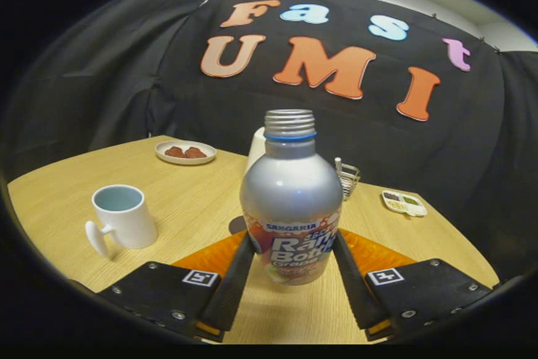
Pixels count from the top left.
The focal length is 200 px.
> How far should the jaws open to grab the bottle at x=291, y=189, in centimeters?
6.1
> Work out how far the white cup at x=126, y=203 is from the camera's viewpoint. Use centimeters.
22.7
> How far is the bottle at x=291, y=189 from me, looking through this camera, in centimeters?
10.3
